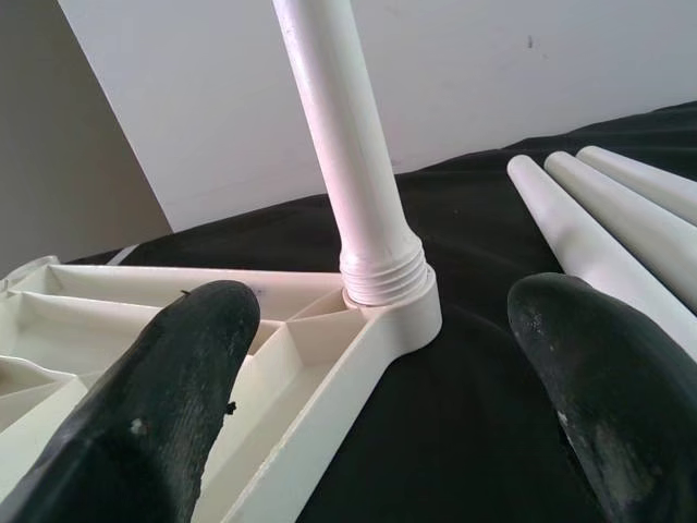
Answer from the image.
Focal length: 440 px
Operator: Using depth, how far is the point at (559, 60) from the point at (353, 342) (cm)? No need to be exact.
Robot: Just about 41 cm.
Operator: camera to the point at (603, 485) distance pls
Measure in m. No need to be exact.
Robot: Estimated at 0.07 m.
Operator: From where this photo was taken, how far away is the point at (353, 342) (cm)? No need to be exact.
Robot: The point at (353, 342) sits about 23 cm away.
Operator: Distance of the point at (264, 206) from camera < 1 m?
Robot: Yep.
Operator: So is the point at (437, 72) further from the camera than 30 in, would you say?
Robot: Nope.
